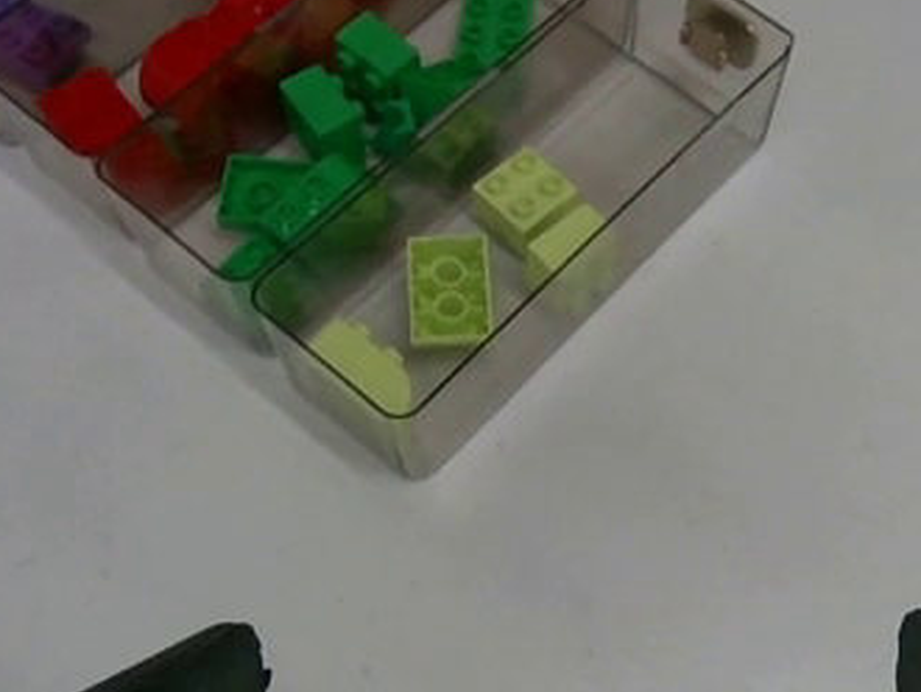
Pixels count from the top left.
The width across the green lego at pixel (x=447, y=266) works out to 0.032m.
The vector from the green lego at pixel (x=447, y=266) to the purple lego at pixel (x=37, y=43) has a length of 0.193m.
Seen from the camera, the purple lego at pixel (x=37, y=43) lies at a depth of 0.446m.
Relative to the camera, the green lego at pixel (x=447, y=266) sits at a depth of 0.440m.
